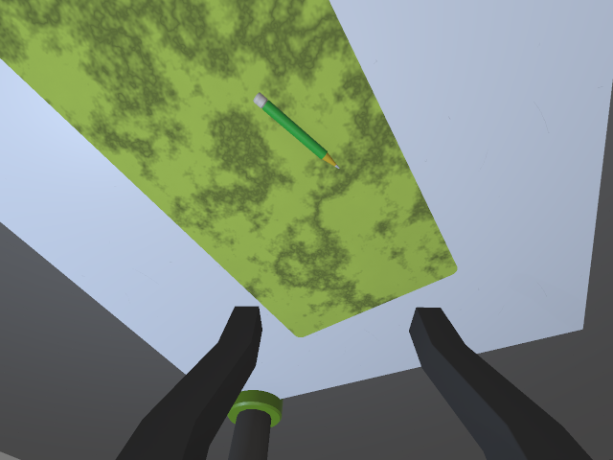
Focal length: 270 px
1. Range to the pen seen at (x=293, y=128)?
8.3 in
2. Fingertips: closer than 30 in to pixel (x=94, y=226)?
Yes
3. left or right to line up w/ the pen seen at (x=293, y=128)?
Left
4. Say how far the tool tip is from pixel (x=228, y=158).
6.9 in
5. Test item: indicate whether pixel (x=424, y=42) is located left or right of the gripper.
Right
